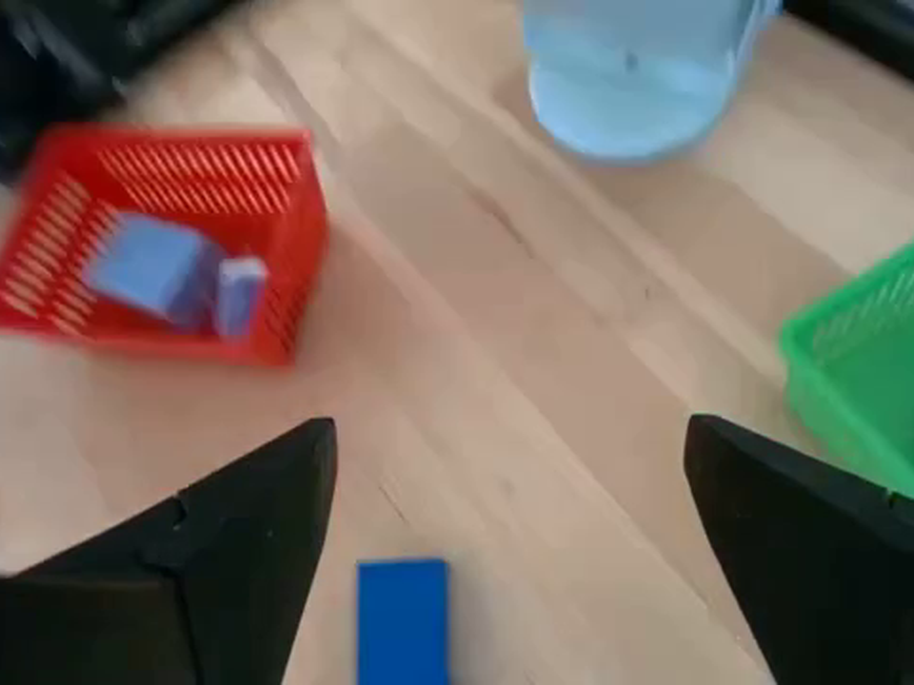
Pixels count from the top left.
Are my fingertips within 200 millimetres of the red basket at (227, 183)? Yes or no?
no
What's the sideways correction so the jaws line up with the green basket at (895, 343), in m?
right: 0.165 metres
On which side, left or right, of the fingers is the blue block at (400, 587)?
left
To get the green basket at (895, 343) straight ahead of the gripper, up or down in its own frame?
down
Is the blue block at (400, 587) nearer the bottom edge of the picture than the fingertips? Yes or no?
yes
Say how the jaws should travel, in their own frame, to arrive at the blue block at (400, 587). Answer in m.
left: 0.033 metres, down: 0.116 metres, forward: 0.091 metres
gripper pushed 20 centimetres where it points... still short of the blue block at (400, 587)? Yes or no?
no
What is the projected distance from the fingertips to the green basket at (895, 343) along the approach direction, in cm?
approximately 13.5 centimetres
